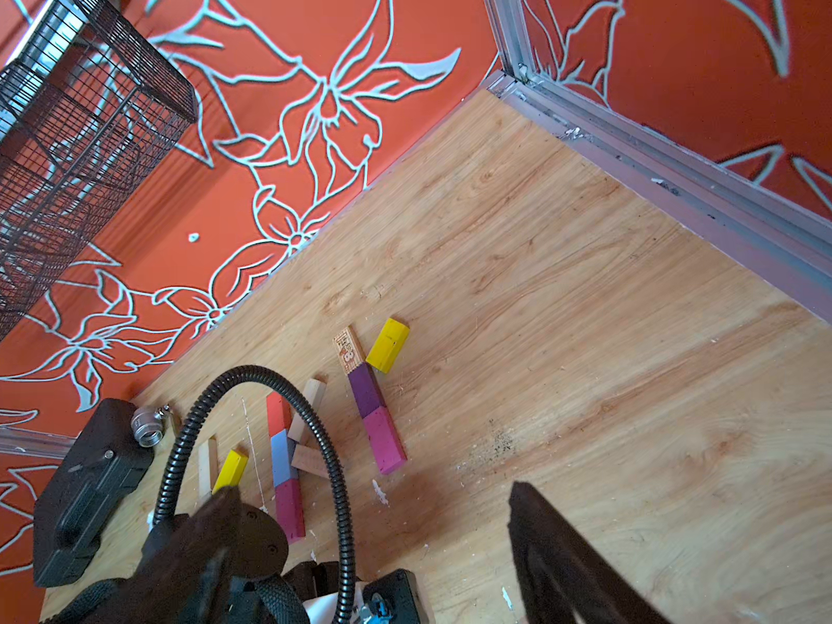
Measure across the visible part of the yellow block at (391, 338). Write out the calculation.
Real span ≈ 6.0 cm
Edge pixels: (376, 367), (400, 322)
Apparent span = √((400 - 376)² + (367 - 322)²) = 51 px
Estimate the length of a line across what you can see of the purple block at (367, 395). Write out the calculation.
Real span ≈ 5.6 cm
Edge pixels: (357, 367), (373, 411)
Apparent span = √((373 - 357)² + (411 - 367)²) = 47 px
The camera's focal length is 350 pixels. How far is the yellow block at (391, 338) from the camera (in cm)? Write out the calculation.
Distance = focal length × real span / apparent span = 350 × 6.0 / 51 = 41.2 cm
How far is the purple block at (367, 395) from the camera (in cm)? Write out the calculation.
Distance = focal length × real span / apparent span = 350 × 5.6 / 47 = 41.7 cm
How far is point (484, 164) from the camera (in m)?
0.483
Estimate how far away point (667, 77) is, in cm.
35.4
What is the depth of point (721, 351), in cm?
27.0
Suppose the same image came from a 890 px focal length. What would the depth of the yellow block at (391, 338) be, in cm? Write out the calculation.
Distance = focal length × real span / apparent span = 890 × 6.0 / 51 = 104.7 cm
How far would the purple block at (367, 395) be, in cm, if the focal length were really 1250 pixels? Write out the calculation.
Distance = focal length × real span / apparent span = 1250 × 5.6 / 47 = 148.9 cm
